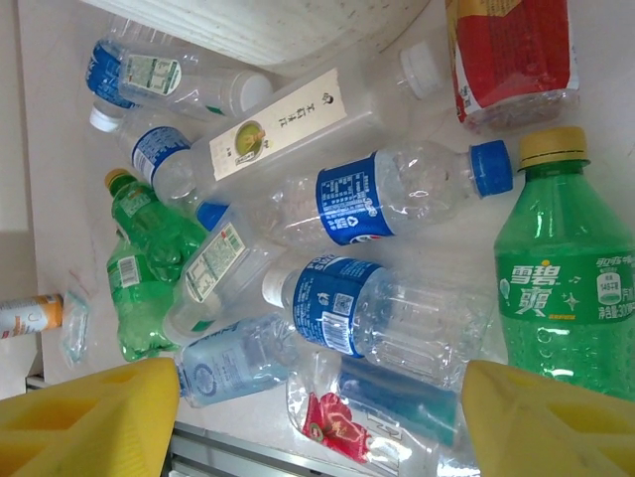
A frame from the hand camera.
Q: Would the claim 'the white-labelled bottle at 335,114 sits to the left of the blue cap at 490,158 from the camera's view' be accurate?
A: Yes.
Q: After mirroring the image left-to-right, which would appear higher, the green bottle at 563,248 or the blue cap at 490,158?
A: The blue cap.
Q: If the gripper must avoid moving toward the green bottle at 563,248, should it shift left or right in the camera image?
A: Left.
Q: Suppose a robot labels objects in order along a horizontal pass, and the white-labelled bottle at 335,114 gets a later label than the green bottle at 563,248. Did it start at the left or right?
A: Right.
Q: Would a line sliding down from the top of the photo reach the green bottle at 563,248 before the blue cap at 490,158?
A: No.
